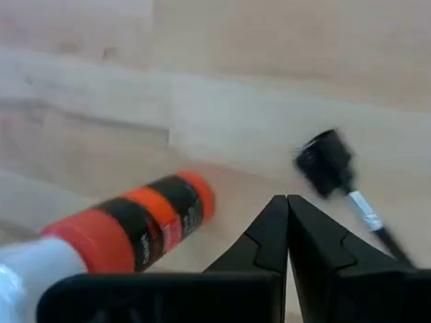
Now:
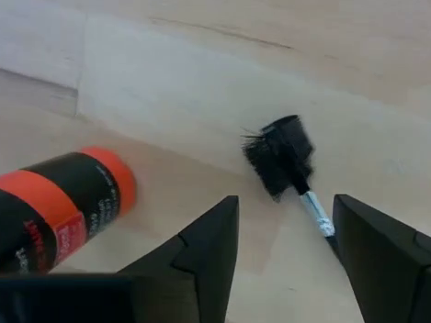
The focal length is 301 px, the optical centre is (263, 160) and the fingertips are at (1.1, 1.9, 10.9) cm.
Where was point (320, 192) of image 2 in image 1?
[363, 191]
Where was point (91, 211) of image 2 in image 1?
[184, 214]
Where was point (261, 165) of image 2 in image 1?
[309, 173]
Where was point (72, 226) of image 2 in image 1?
[172, 223]
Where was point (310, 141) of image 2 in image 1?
[349, 149]
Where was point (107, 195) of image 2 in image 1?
[193, 204]
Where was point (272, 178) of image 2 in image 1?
[320, 183]
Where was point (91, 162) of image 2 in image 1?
[182, 181]
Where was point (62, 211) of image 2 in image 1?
[166, 213]
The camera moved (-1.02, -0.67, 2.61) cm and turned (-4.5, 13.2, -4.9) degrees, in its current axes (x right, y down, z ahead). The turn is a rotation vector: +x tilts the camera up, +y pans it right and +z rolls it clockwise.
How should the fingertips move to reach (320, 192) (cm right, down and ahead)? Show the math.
In image 1: (363, 191)
Lens distortion: small
Without the rotation = (363, 191) rotated by (4.5, -13.2, 4.9) degrees = (288, 171)
Shift in x = 288 - 320 = -32 px
Pixels from centre = 288 - 263 = 25 px
Depth = (focal length * move right - pixels from centre * move ahead) / shift = (301 * (-1.02) - 25 * 2.61) / (-32) = (-307.02 - 65.25) / (-32) = -372.27 / (-32) = 11.6 cm
Right of the camera = (x - centre x) * depth / focal length = (320 - 263) * 11.6 / 301 = 2.2 cm
Down from the camera = (y - centre y) * depth / focal length = (192 - 160) * 11.6 / 301 = 1.2 cm
From the fingertips = (right, down, depth) - fingertips = (2.2, 1.2, 11.6) - (1.1, 1.9, 10.9) = (1.1, -0.7, 0.7) cm
Is that point where the fingertips would close? maybe
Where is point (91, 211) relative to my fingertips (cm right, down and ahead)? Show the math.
In image 1: (184, 214)
Lens distortion: small
Without the rotation = (184, 214) rotated by (4.5, -13.2, 4.9) degrees = (101, 183)
Shift in y = 183 - 211 = -28 px
Pixels from centre = 183 - 160 = 23 px
Depth = (focal length * move down - pixels from centre * move ahead) / shift = (301 * (-0.67) - 23 * 2.61) / (-28) = (-201.67 - 60.03) / (-28) = -261.7 / (-28) = 9.3 cm
Right of the camera = (x - centre x) * depth / focal length = (91 - 263) * 9.3 / 301 = -5.3 cm
Down from the camera = (y - centre y) * depth / focal length = (211 - 160) * 9.3 / 301 = 1.6 cm
From the fingertips = (right, down, depth) - fingertips = (-5.3, 1.6, 9.3) - (1.1, 1.9, 10.9) = (-6.4, -0.3, -1.6) cm
Is that point where the fingertips would close? no
